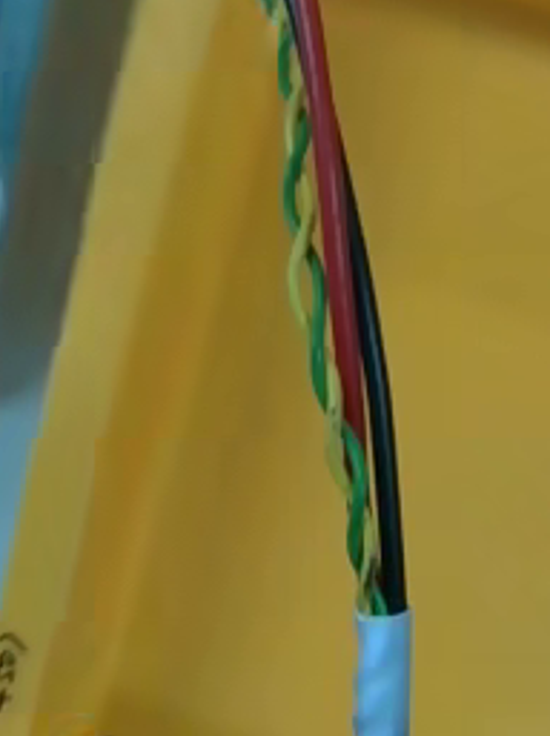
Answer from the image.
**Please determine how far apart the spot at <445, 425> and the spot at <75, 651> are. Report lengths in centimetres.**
I get 11.4 centimetres.

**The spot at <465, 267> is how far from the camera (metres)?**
0.300 metres, roughly.

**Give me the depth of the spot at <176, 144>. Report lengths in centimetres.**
Roughly 24.0 centimetres from the viewpoint.

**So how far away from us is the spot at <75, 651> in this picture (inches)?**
Approximately 12.2 inches.

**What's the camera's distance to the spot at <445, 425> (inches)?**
About 12.3 inches from the camera.

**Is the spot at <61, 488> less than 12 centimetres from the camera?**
No.

